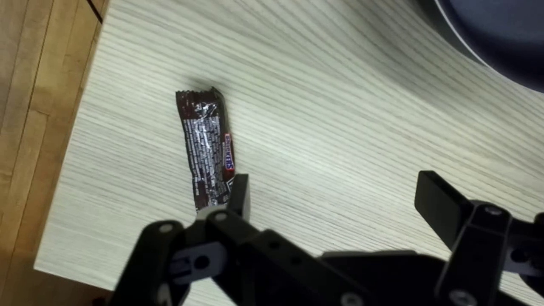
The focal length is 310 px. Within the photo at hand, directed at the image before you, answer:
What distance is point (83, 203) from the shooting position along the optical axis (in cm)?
25.7

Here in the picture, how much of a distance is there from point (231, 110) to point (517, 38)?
217 mm

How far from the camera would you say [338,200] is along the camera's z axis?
275 mm

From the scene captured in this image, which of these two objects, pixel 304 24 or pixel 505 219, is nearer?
pixel 505 219

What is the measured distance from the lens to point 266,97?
237 millimetres

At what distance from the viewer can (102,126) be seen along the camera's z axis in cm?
23.5

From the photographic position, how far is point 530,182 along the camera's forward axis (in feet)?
0.930

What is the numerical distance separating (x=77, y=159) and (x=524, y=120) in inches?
14.40

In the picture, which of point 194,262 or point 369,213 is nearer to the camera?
point 194,262

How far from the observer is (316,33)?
0.222m

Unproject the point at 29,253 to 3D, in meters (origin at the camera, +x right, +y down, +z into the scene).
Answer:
(-0.887, 0.374, 1.120)

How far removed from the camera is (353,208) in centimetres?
27.9

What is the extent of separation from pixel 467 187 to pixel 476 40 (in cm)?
13.1

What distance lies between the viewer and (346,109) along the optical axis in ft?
0.804

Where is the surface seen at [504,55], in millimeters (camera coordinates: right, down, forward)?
(164, -67, 221)

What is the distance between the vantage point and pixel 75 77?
917 millimetres

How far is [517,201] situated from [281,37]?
0.870ft

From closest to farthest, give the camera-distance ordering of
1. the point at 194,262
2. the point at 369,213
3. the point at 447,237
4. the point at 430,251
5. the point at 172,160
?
the point at 194,262, the point at 447,237, the point at 172,160, the point at 369,213, the point at 430,251

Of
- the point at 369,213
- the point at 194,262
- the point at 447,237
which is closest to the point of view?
the point at 194,262

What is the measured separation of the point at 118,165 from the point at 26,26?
0.898 meters

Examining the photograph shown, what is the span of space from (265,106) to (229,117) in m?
0.030

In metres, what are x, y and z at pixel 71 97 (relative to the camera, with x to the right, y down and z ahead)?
(-0.613, -0.158, 0.936)
